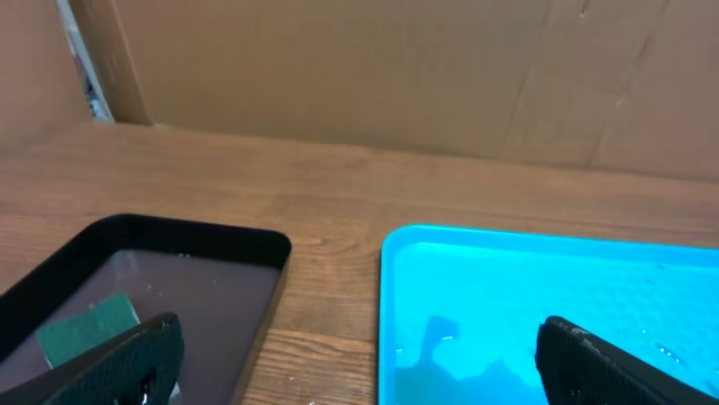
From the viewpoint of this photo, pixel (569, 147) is 56.6 centimetres away.
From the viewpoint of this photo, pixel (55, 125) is 60.5 centimetres away.
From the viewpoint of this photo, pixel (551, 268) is 37.1 centimetres away.
